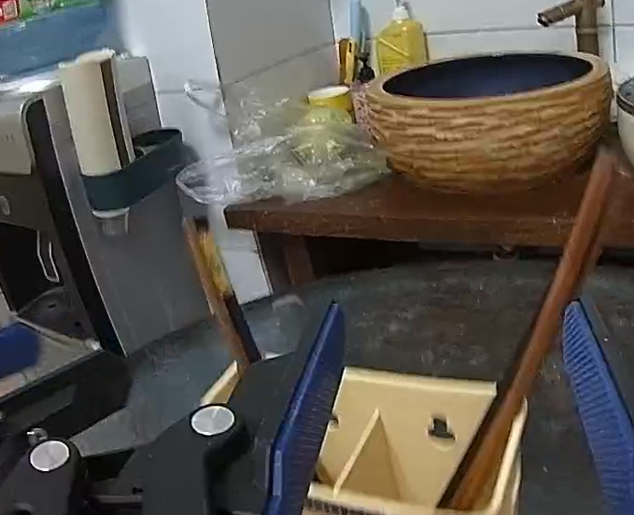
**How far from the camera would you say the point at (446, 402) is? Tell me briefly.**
0.249m or so.

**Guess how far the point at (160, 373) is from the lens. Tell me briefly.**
Estimated at 0.563m.

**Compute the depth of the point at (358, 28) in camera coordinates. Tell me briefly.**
It's roughly 1.127m from the lens.

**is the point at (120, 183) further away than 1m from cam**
no

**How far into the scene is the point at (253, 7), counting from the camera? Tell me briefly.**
Maybe 0.947m.

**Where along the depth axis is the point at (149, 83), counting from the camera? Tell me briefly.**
Approximately 0.969m.

